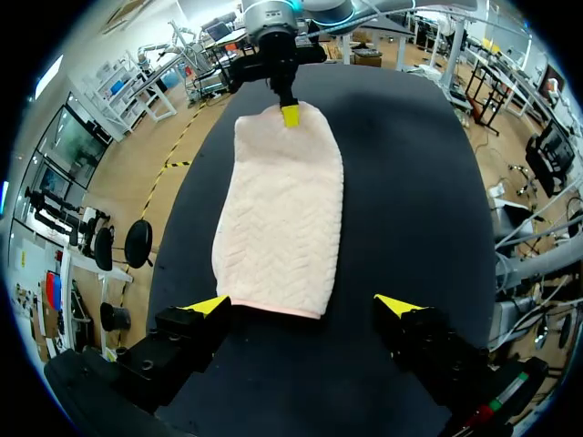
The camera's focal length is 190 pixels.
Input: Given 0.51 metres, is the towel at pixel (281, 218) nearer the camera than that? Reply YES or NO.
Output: YES
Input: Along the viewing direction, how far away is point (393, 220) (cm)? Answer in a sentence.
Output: The camera sees point (393, 220) at a depth of 27.4 centimetres.
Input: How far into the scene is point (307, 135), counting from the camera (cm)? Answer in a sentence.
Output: In this image, the depth of point (307, 135) is roughly 29.9 centimetres.
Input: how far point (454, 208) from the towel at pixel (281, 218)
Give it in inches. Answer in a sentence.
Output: Between point (454, 208) and the towel at pixel (281, 218), the distance is 11.9 inches.
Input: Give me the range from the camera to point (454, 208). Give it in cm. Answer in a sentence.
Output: From the viewpoint of this photo, point (454, 208) is 26.2 centimetres away.
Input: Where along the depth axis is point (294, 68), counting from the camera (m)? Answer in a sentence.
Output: Point (294, 68) has a depth from the camera of 0.233 metres.
